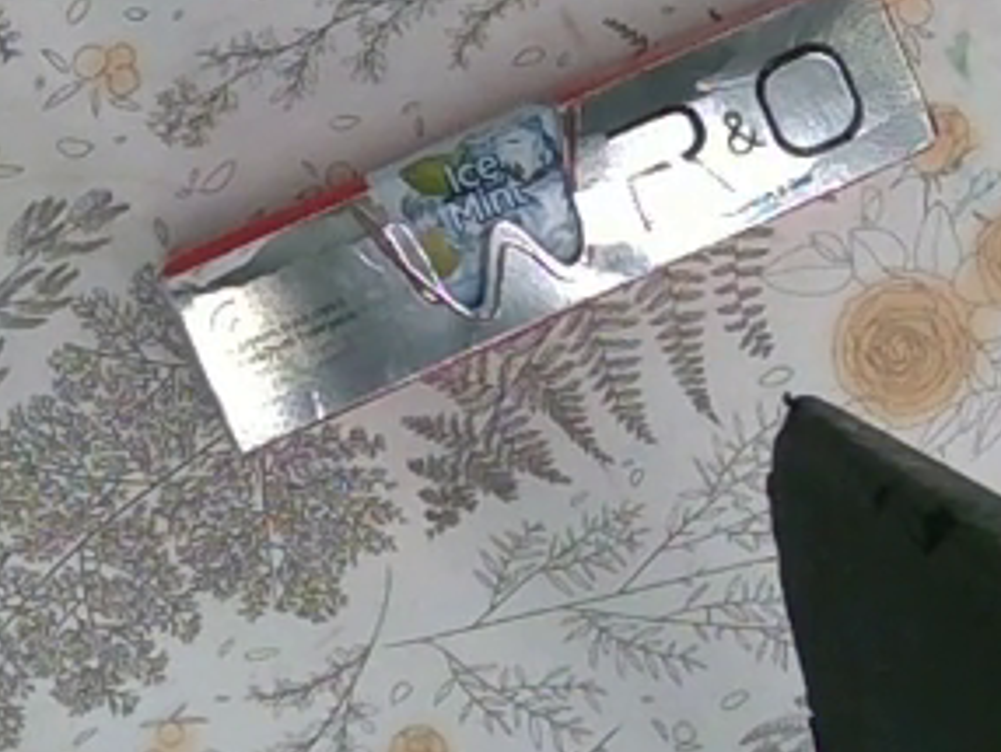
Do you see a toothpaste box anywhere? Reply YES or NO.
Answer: YES
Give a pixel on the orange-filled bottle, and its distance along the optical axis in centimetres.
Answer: not in this picture
